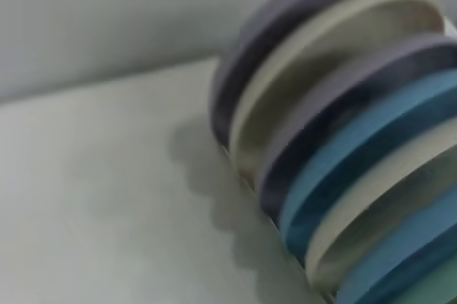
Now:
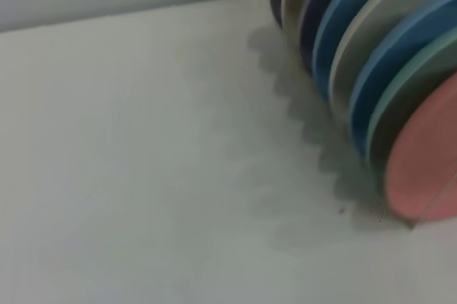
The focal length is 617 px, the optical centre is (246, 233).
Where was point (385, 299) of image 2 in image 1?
out of view
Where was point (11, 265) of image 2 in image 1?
out of view
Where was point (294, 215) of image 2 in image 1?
out of view
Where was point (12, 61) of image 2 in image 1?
out of view
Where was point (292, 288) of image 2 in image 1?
out of view
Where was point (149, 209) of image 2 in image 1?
out of view
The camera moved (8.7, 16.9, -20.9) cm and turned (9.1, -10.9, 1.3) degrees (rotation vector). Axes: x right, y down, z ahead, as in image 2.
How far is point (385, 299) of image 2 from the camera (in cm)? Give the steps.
In image 1: out of view, so can't triangulate
Depth by eye ≈ 43.8 cm
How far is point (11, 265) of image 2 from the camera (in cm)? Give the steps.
In image 1: out of view, so can't triangulate
Depth by eye ≈ 39.8 cm
